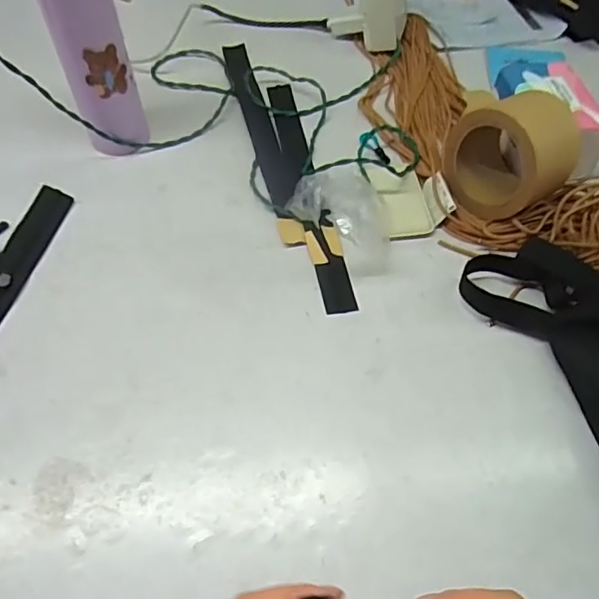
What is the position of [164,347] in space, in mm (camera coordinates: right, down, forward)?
(-115, 43, 464)

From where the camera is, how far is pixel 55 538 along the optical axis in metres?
0.371

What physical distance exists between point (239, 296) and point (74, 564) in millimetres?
253

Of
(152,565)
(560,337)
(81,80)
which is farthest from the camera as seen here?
(81,80)

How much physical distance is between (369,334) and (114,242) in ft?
0.865

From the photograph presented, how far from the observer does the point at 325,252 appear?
20.78 inches

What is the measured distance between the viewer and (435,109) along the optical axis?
2.139ft

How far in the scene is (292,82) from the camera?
2.262 feet

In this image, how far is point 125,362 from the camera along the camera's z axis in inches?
17.94

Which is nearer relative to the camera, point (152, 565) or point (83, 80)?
point (152, 565)

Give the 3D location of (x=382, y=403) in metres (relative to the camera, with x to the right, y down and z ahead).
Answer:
(0.069, 0.086, 0.428)

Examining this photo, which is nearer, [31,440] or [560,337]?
[31,440]

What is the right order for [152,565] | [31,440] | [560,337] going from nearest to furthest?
1. [152,565]
2. [31,440]
3. [560,337]

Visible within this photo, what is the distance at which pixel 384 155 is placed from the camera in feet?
2.016

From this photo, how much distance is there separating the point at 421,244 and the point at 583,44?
1.520 feet

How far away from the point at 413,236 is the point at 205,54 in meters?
0.386

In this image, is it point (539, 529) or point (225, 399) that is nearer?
point (539, 529)

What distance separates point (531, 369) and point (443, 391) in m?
0.087

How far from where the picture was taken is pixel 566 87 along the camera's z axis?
577 mm

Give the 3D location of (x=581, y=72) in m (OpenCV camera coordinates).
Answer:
(0.402, -0.320, 0.770)

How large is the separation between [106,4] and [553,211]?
465 millimetres

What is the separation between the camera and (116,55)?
54.5 centimetres

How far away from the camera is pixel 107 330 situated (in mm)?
474
